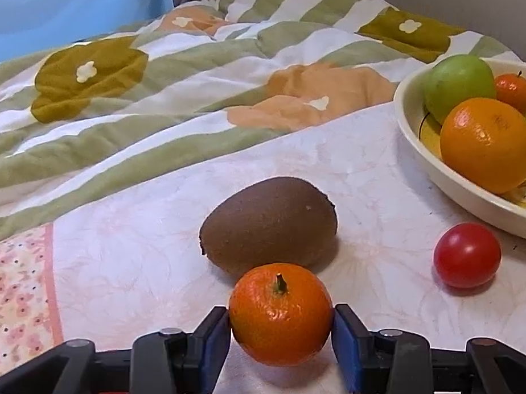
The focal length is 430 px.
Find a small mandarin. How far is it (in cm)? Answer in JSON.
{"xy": [281, 314], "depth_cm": 14.2}
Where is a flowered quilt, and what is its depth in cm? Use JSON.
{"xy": [90, 122], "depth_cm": 65.8}
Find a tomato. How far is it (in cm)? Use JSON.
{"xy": [467, 256], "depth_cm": 18.3}
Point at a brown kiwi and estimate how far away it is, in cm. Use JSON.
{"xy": [270, 225], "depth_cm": 19.3}
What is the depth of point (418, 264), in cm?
20.6
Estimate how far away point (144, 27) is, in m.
1.054
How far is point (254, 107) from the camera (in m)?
0.685
